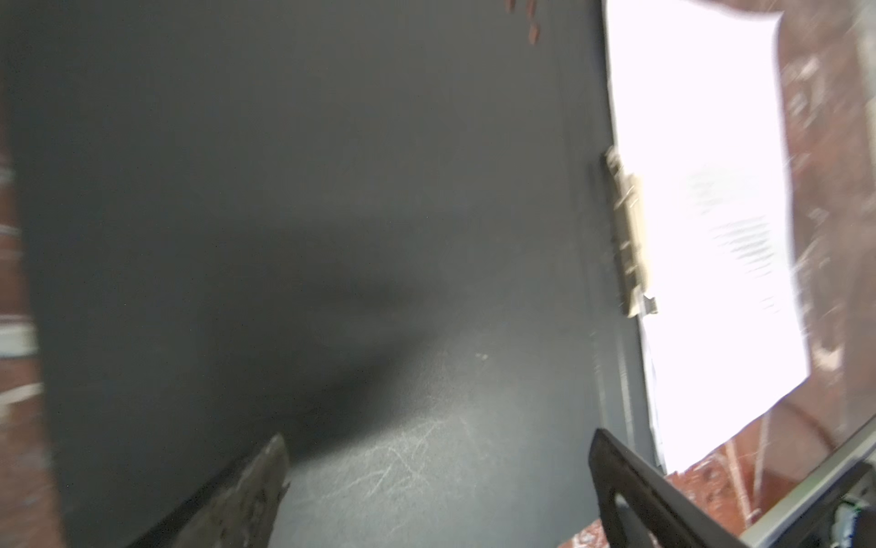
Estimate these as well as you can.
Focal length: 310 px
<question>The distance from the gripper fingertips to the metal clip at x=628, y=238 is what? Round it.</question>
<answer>The fingertips are 6 in from the metal clip at x=628, y=238.</answer>
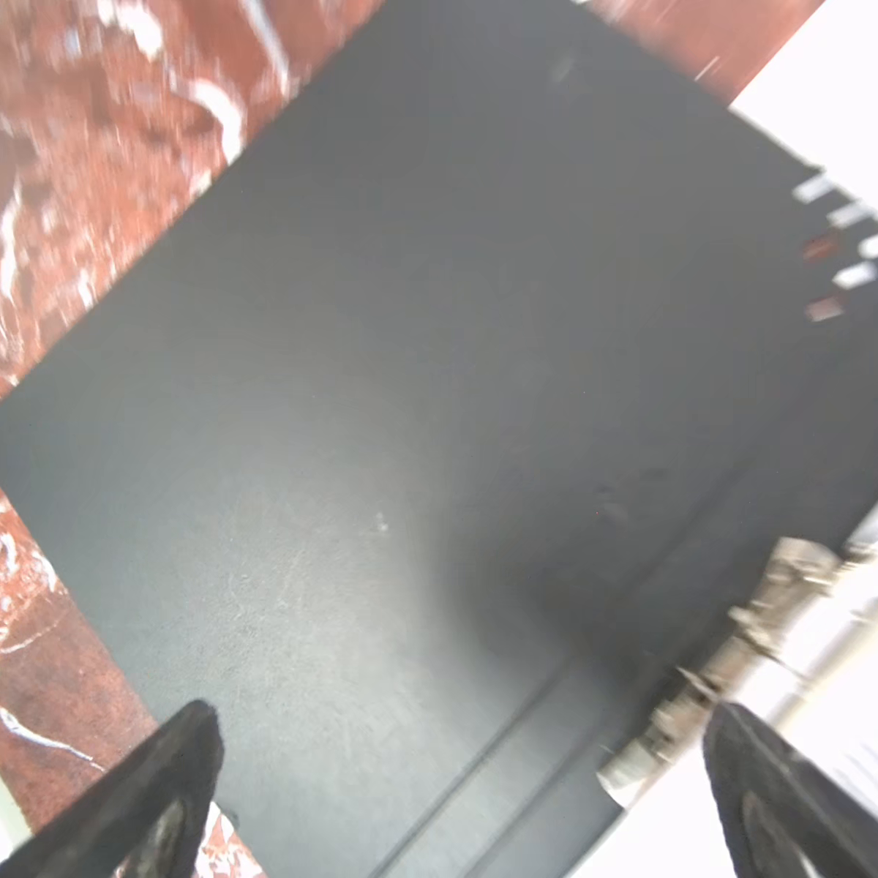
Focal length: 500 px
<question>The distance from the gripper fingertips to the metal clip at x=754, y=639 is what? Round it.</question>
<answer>The fingertips are 4 in from the metal clip at x=754, y=639.</answer>
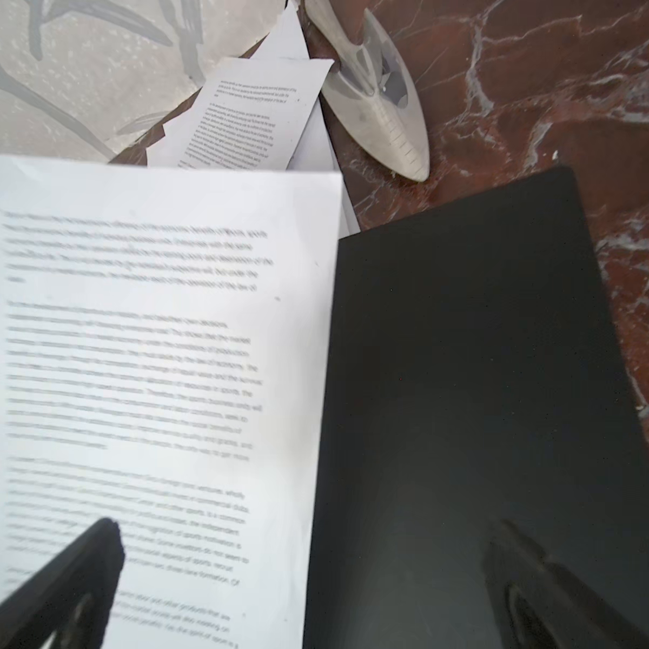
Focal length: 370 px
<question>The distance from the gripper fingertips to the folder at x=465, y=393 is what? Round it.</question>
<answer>The fingertips are 6 in from the folder at x=465, y=393.</answer>
